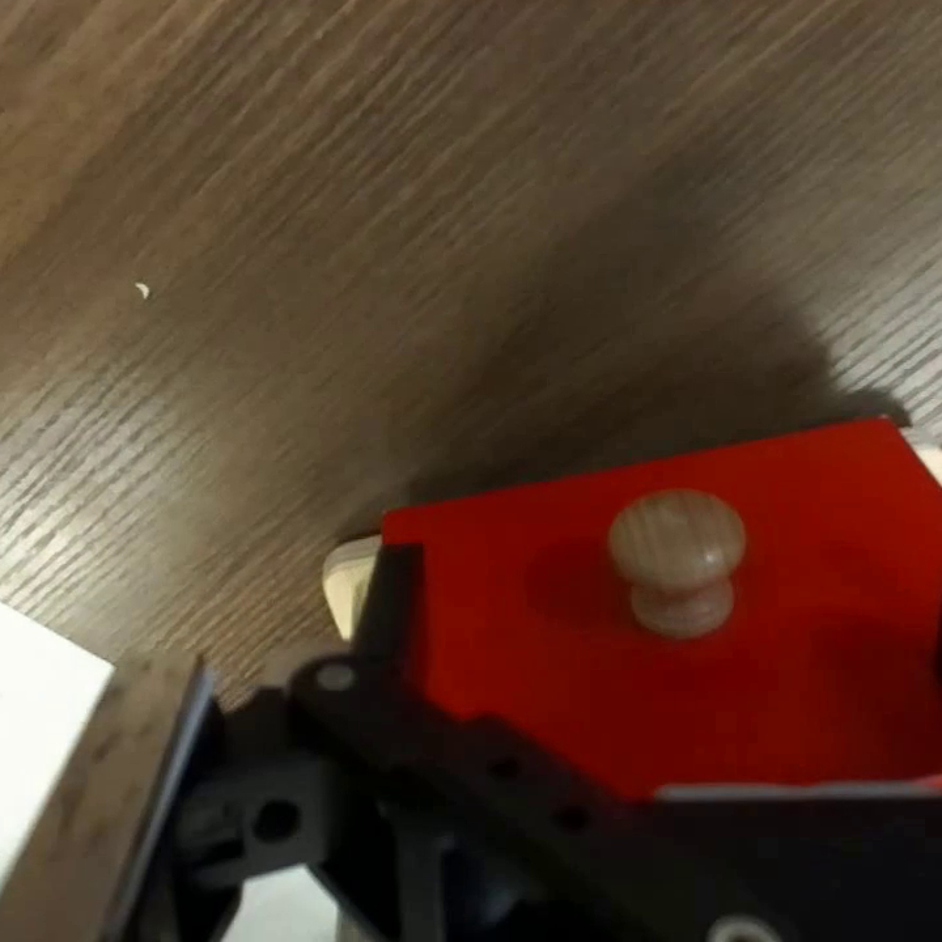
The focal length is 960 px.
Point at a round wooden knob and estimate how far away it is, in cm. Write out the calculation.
Location: (678, 543)
Opposite edges: (677, 489), (677, 639)
Size in the image = 639 - 489 = 150 px
Physical size ≈ 2.8 cm
Depth = focal length × physical size / size in the image = 960 × 2.8 / 150 = 17.9 cm
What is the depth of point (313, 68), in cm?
18.5
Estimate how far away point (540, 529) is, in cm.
20.7
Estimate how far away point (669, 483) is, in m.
0.214
